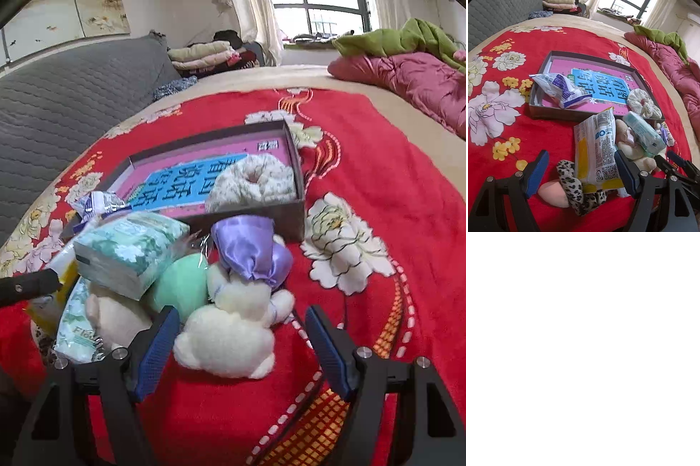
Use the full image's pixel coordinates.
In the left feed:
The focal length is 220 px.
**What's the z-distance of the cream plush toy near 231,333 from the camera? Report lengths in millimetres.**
108 millimetres.

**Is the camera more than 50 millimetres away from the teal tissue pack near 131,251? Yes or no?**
yes

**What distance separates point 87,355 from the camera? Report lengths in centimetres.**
10.8 centimetres from the camera.

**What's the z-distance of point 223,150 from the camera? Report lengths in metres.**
0.339 metres from the camera.

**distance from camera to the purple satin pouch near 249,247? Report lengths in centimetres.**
Looks like 12.7 centimetres.

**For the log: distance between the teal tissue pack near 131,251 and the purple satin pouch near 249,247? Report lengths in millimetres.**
Just about 67 millimetres.

